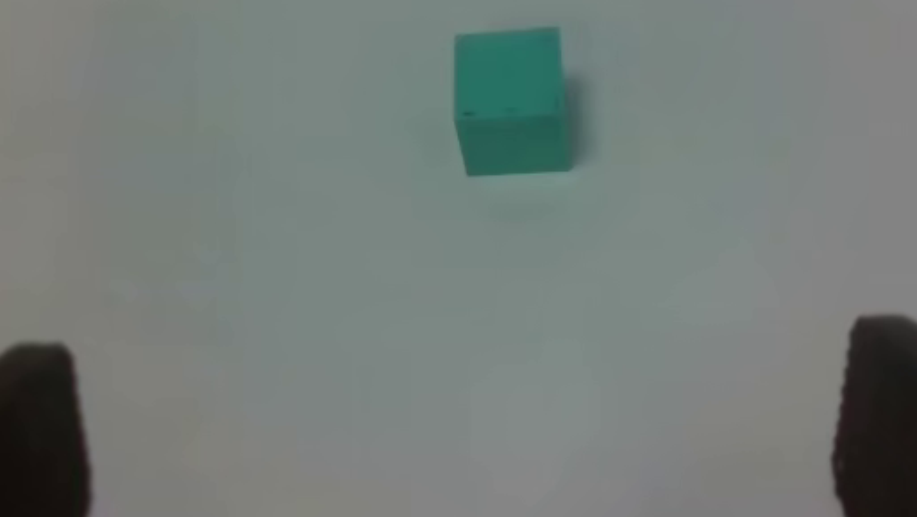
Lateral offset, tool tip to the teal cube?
Right by 3.5cm
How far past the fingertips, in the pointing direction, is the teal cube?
Approximately 26.3cm
